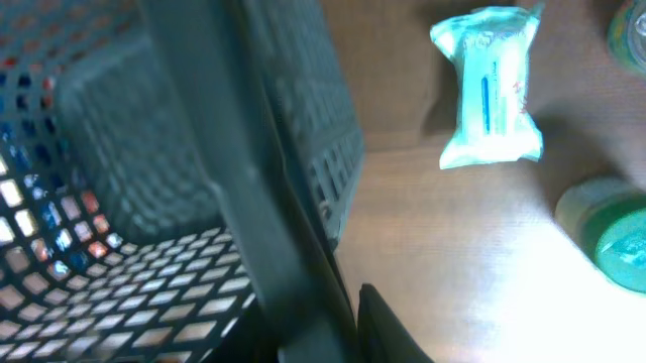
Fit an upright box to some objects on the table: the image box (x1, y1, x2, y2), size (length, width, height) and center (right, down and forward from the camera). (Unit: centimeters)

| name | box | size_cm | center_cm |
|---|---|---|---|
| light blue plastic packet | [430, 3, 544, 169] | [12.3, 7.9, 3.9] | [13.7, -7.8, 27.7] |

